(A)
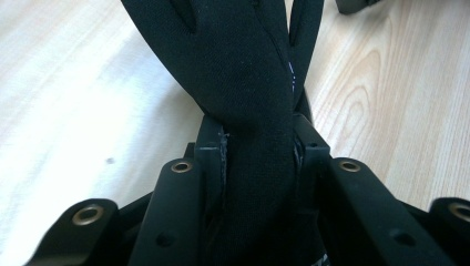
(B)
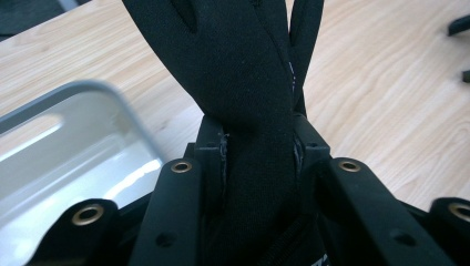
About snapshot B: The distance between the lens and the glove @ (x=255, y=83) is 9 centimetres.
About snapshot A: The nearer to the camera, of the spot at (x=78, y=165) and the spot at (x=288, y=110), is the spot at (x=288, y=110).
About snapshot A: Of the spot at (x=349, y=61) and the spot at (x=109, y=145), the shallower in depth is the spot at (x=109, y=145).
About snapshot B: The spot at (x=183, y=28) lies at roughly 8 centimetres from the camera.
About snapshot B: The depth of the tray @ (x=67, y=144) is 24 centimetres.
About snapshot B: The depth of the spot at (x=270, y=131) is 9 centimetres.
